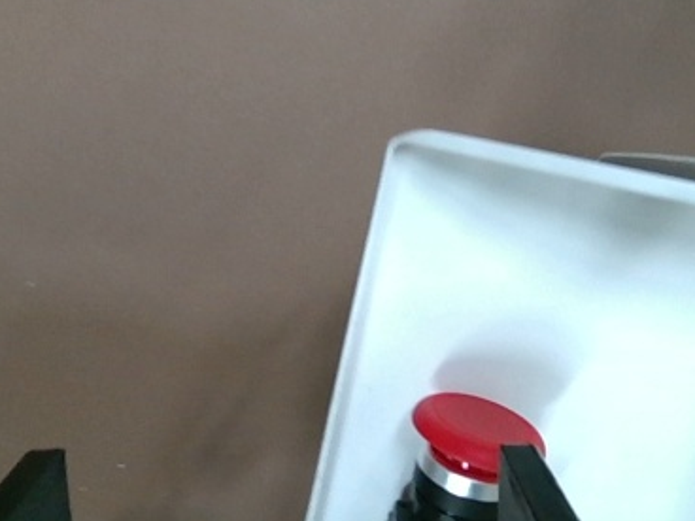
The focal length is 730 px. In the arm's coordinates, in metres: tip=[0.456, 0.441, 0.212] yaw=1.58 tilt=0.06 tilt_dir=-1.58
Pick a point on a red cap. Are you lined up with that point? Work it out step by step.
Red cap: pixel (463, 427)
Spot straight below the gripper: (331, 262)
Gap right in the image ≈ 0.046 m
Gap up in the image ≈ -0.012 m
Image right, in the arm's axes = (cos(yaw), sin(yaw)) = (cos(1.58), sin(1.58)) = (-0.009, 1.000)
Image up, in the arm's axes = (-sin(yaw), cos(yaw)) = (-1.000, -0.009)
Move = gap right × image right + gap up × image up = 0.046 × (-0.009, 1.000) + (-0.012) × (-1.000, -0.009) = (0.012, 0.046) m
Goal = tip + move = (0.456, 0.441) + (0.012, 0.046) = (0.468, 0.487) m
Distance to move = √(0.012² + 0.046²) = 0.048 m
Lined up (within 0.02 m)? 0.048 ≥ 0.02, so no
